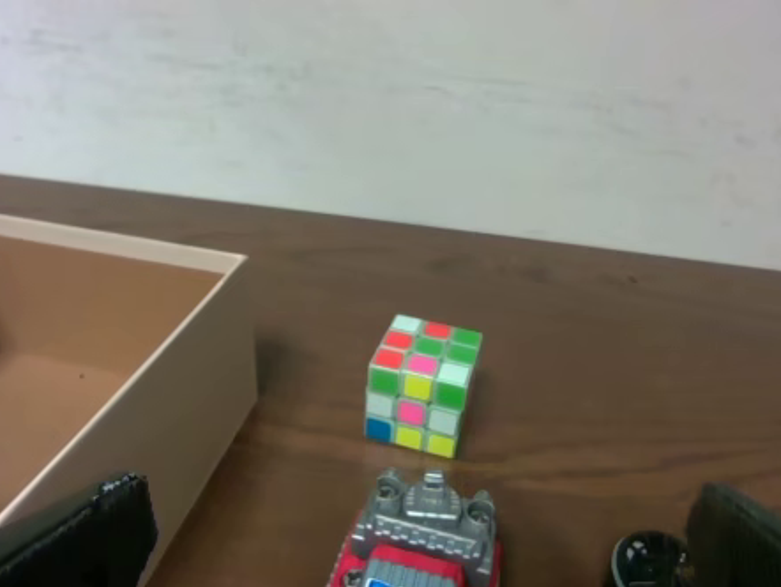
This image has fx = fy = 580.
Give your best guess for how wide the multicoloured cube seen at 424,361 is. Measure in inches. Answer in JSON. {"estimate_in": 2}
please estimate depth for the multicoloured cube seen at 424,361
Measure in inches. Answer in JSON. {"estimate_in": 13}
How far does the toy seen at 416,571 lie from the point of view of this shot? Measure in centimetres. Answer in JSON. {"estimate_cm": 18}
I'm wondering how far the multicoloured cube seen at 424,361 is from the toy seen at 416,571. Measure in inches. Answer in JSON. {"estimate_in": 6}
